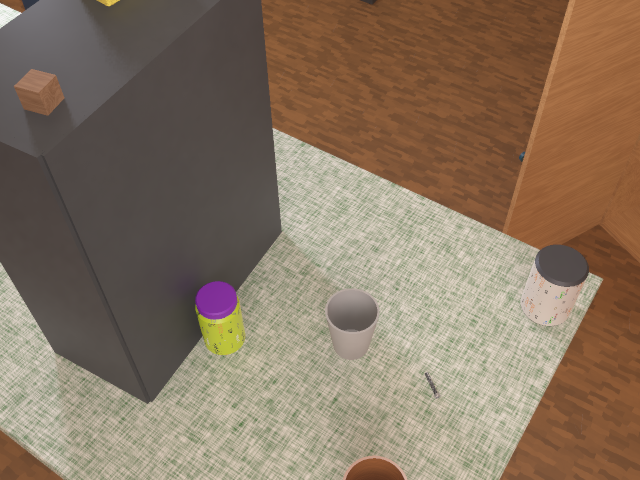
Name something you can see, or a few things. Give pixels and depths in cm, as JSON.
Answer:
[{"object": "can", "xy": [554, 284], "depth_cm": 97.8}, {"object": "jar", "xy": [220, 318], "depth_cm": 95.9}]

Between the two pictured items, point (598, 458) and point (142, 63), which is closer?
point (142, 63)

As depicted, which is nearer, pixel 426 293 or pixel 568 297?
pixel 568 297

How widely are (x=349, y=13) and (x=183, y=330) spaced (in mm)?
2184

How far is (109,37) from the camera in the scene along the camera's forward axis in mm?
730

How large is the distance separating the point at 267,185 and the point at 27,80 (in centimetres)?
46.0

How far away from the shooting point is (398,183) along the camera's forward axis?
2282mm

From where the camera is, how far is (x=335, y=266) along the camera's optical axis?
44.67 inches

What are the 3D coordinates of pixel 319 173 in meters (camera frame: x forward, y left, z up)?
(1.266, 0.001, 0.119)

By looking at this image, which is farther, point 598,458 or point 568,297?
point 598,458

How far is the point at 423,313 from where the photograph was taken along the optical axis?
107.6cm

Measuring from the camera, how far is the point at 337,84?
260.1cm

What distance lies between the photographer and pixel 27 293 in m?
0.908

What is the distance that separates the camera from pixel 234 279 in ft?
3.550

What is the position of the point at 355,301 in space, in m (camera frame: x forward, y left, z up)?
(1.012, -0.051, -0.088)

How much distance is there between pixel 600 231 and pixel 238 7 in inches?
64.97

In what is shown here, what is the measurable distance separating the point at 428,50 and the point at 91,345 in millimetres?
2115

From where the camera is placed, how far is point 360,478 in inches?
33.86
